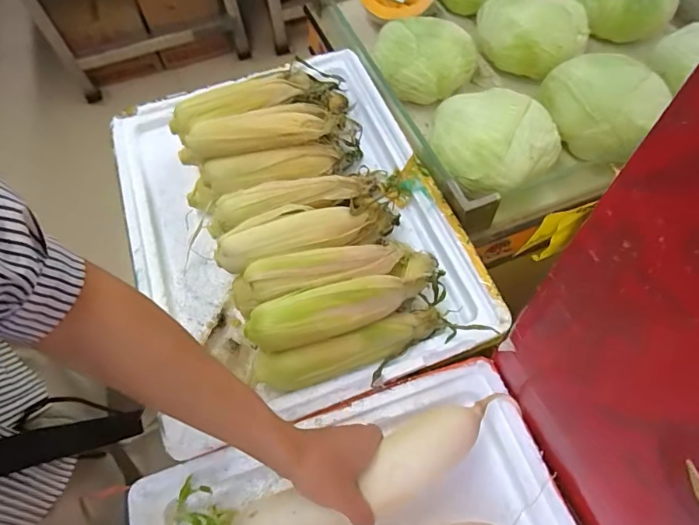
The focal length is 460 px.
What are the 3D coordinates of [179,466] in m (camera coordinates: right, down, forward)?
(-0.194, 0.233, 0.525)

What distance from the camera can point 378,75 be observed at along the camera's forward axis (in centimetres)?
78.9

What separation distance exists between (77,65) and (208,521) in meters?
1.892

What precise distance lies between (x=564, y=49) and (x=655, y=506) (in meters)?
0.719

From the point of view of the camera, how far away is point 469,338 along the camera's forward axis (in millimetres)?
570

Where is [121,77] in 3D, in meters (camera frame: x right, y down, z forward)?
(-0.947, -0.769, 1.917)

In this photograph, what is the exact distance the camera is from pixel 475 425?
491 mm

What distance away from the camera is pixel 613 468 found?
0.401 meters

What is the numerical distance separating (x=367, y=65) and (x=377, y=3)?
0.173 m

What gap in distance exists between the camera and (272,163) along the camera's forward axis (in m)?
0.636

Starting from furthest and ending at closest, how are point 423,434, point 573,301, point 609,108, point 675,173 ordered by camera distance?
1. point 609,108
2. point 423,434
3. point 573,301
4. point 675,173

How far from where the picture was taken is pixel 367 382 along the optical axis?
1.845ft

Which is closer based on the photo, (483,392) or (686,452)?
(686,452)

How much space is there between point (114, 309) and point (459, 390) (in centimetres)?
39.2

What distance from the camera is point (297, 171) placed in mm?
642

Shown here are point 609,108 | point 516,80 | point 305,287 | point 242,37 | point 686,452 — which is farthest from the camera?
point 242,37

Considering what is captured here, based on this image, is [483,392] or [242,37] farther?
[242,37]

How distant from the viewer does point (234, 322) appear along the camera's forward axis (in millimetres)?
627

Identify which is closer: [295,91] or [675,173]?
[675,173]

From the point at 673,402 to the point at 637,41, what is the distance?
31.94 inches

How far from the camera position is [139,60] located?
6.258 ft

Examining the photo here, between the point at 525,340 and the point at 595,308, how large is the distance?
0.134m

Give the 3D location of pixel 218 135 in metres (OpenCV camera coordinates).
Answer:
(-0.178, -0.173, 0.626)
